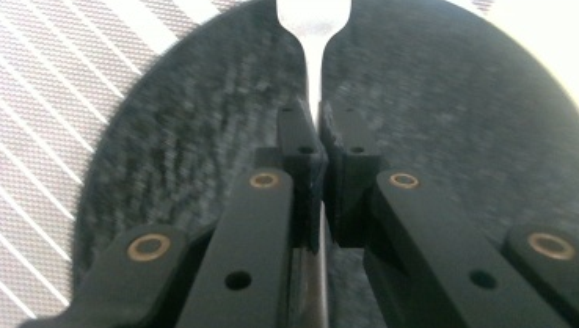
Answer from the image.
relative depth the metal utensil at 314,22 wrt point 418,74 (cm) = -3.4
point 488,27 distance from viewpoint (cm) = 14.0
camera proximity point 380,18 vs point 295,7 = point 295,7
